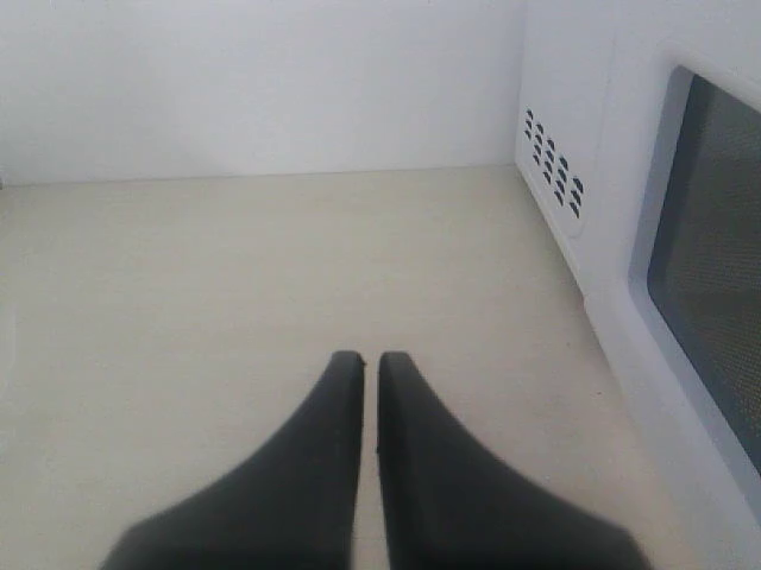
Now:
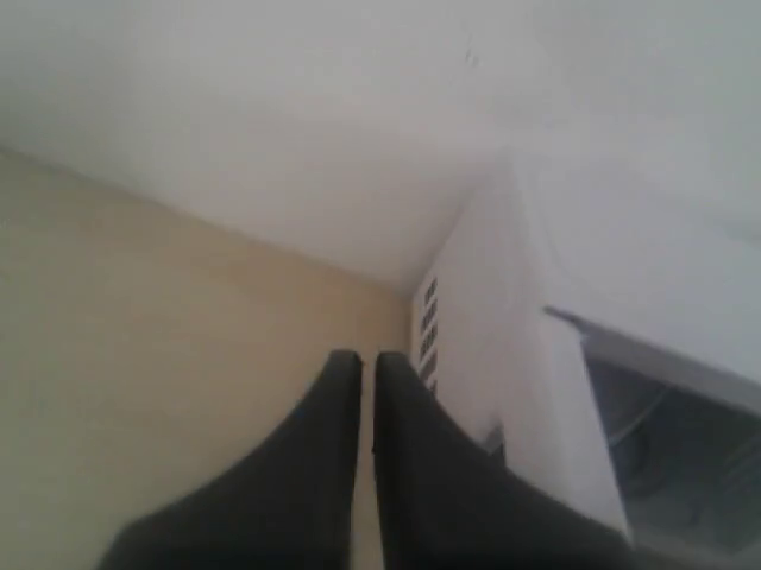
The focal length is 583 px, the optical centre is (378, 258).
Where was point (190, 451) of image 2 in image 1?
[330, 346]
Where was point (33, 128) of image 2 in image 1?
[81, 149]
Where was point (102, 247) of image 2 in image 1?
[179, 224]
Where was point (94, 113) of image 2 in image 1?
[126, 103]
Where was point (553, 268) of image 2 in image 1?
out of view
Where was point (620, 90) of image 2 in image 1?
out of view
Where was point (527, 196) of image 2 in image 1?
out of view
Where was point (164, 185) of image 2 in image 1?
[218, 154]
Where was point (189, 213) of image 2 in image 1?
[252, 176]
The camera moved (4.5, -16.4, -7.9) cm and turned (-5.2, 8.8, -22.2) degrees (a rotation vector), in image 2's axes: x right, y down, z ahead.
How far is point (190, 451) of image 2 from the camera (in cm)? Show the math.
Same point in image 1: (330, 346)
Lens distortion: small
Corrected for the turn = (330, 346) rotated by (5.2, -8.8, 22.2) degrees = (220, 253)
Parallax in y = 253 − 451 = -198 px
Pixels from centre = 253 − 258 = -5 px
Depth = (focal length × move down − pixels from centre × move ahead) ÷ parallax = (583 × (-16.4) − (-5) × (-7.9)) ÷ (-198) = (-9561.2 − 39.5) ÷ (-198) = -9600.7 ÷ (-198) = 48.5 cm
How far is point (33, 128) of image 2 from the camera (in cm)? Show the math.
Same point in image 1: (81, 149)
Lens distortion: small
Corrected for the turn = (81, 149) rotated by (5.2, -8.8, 22.2) degrees = (33, -55)
Parallax in y = -55 − 128 = -183 px
Pixels from centre = -55 − 258 = -313 px
Depth = (focal length × move down − pixels from centre × move ahead) ÷ parallax = (583 × (-16.4) − (-313) × (-7.9)) ÷ (-183) = (-9561.2 − 2472.7) ÷ (-183) = -12033.9 ÷ (-183) = 65.8 cm
